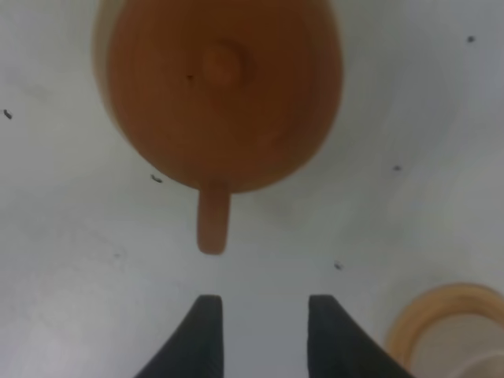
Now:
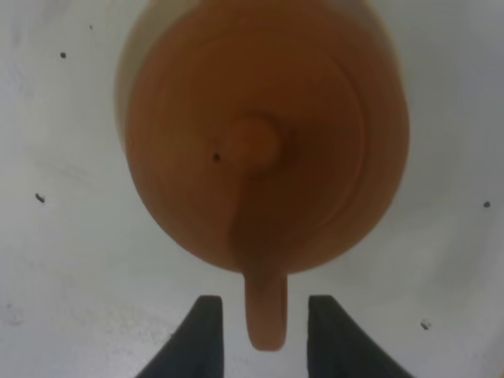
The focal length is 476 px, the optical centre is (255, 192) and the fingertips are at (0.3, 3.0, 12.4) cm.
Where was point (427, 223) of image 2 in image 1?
[348, 175]
